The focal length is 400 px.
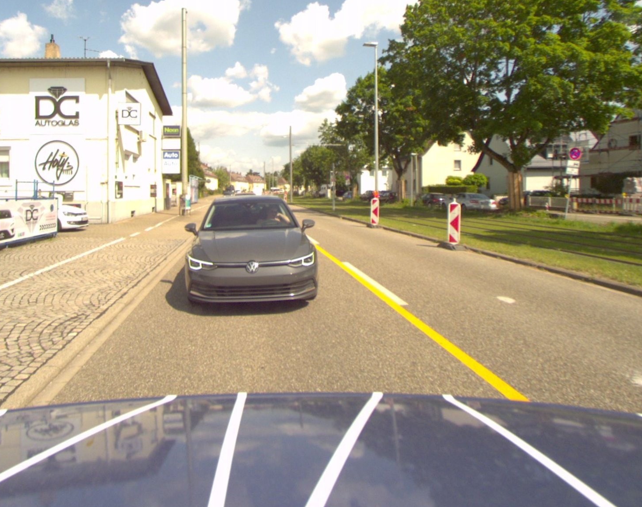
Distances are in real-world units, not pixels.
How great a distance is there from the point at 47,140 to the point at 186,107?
831cm

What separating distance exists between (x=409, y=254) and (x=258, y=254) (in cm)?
635

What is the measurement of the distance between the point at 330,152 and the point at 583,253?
61.1 metres

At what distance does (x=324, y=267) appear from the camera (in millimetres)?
8610

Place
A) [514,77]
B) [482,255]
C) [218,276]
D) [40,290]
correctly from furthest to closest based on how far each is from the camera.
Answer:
[514,77] → [482,255] → [40,290] → [218,276]

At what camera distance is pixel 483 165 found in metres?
52.7

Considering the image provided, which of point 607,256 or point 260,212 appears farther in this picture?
point 607,256

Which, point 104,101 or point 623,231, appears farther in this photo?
point 623,231

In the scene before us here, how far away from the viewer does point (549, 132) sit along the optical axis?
82.8ft

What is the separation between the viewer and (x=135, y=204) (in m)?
19.4

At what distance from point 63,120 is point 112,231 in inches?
230

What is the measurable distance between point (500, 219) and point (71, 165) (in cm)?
2169

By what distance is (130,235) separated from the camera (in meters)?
13.4

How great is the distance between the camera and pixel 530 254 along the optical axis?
1140 centimetres

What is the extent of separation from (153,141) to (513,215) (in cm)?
2124

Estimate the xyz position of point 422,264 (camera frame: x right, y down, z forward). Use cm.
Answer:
(203, 19, 933)

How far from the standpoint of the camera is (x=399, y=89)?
1006 inches

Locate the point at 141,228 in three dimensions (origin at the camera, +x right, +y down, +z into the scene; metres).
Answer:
(-7.63, -0.98, 15.82)

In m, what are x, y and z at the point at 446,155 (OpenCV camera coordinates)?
(17.86, -14.83, 63.02)

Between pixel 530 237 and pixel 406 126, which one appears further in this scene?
pixel 406 126

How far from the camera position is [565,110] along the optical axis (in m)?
24.0

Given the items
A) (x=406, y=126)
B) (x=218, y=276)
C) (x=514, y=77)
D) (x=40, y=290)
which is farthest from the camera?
(x=406, y=126)

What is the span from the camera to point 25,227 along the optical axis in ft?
30.9
